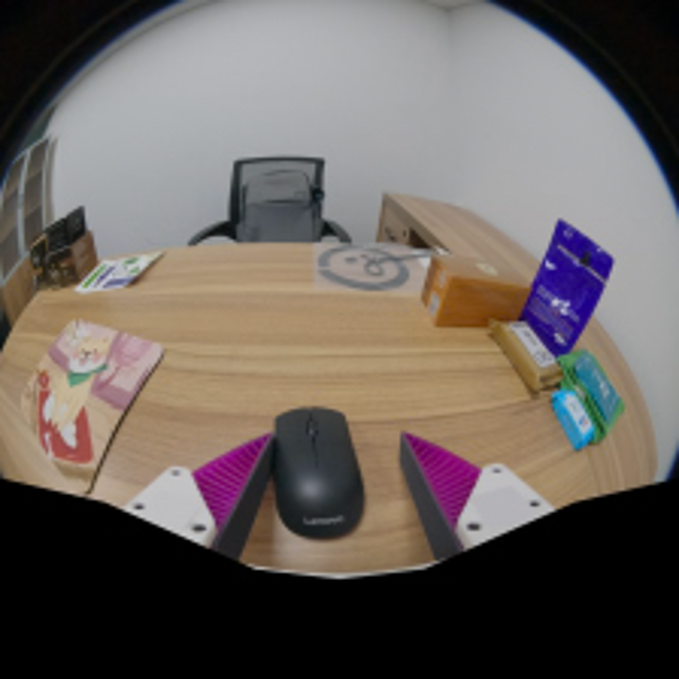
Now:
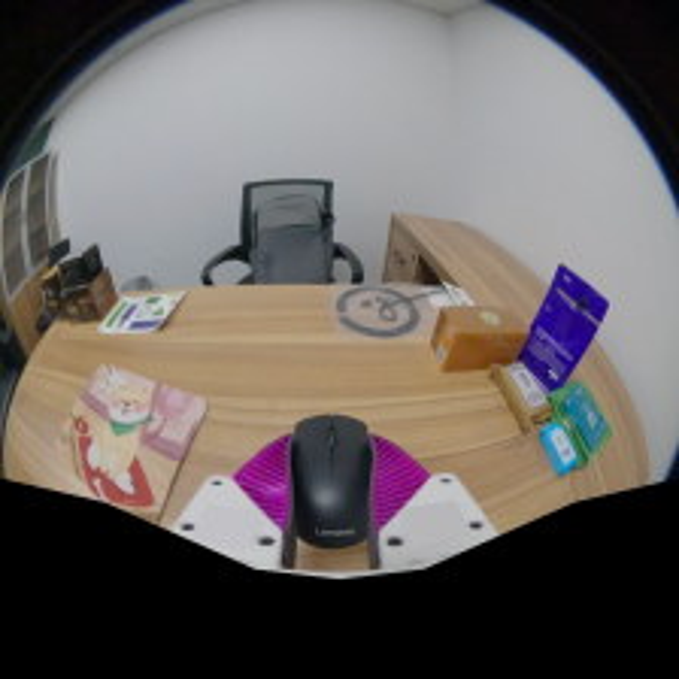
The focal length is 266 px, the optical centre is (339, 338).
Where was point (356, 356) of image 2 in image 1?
[336, 305]
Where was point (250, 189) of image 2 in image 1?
[240, 166]
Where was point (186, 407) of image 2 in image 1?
[142, 354]
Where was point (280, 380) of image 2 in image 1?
[247, 326]
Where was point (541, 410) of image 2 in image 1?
[550, 372]
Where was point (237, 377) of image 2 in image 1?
[201, 323]
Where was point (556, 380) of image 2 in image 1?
[562, 344]
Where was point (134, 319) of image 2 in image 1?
[110, 278]
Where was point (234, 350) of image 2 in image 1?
[203, 298]
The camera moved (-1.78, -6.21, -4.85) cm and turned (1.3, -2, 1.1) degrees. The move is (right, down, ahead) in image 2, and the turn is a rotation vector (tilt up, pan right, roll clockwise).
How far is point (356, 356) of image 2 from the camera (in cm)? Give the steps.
In image 1: (336, 305)
Lens distortion: small
Corrected for the turn = (336, 305) rotated by (-1.3, 2, -1.1) degrees = (345, 311)
Disparity in y = 311 − 356 = -45 px
Pixels from centre = 311 − 338 = -27 px
Depth = (focal length × move down − pixels from centre × move ahead) / disparity = (266 × (-6.21) − (-27) × (-4.85)) / (-45) = (-1651.86 − 130.95) / (-45) = -1782.81 / (-45) = 39.6 cm
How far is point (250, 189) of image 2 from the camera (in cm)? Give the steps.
In image 1: (240, 166)
Lens distortion: too large to triangulate
Estimated depth ≈ 102.6 cm
